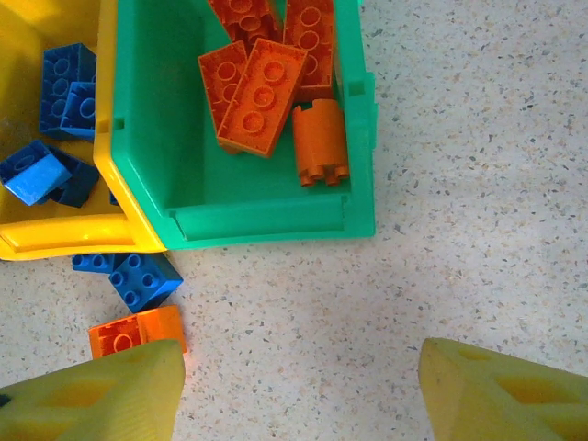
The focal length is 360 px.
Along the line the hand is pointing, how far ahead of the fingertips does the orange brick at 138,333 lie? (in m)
0.098 metres in the pointing direction.
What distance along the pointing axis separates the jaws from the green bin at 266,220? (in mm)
Close to 102 millimetres.
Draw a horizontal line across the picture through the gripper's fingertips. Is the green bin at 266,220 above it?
Yes.
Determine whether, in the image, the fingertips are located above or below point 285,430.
The fingertips appear above point 285,430 in the image.
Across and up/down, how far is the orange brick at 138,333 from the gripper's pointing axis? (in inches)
The gripper should go 3.9 inches left and 3.3 inches down.
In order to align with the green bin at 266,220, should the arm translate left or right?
My answer: left.
